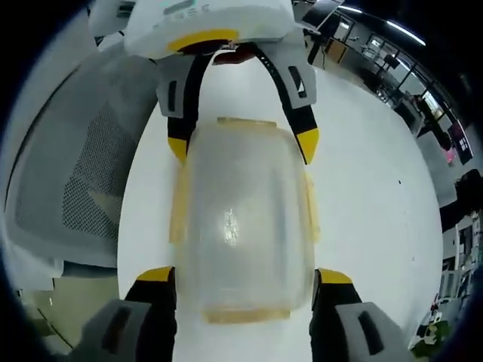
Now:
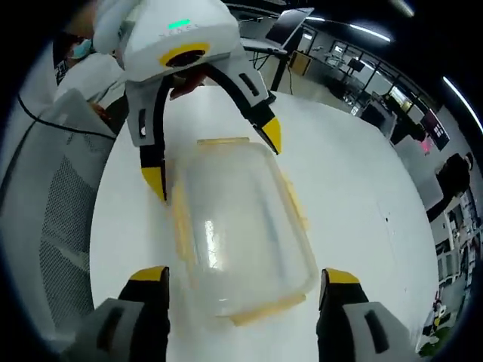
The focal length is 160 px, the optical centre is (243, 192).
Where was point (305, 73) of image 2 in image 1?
[340, 61]
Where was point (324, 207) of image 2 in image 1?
[344, 146]
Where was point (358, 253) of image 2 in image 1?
[374, 193]
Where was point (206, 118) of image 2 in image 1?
[252, 71]
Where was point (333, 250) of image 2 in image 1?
[351, 179]
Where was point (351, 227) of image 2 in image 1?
[367, 170]
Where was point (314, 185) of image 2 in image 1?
[337, 129]
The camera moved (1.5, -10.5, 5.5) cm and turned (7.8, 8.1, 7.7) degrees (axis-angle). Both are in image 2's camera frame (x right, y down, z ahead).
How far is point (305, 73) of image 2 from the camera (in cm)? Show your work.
In image 1: (340, 61)
Lens distortion: too large to triangulate
Depth ≈ 282.6 cm
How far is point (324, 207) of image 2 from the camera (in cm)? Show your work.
In image 1: (344, 146)
Lens distortion: too large to triangulate
Depth ≈ 24.8 cm
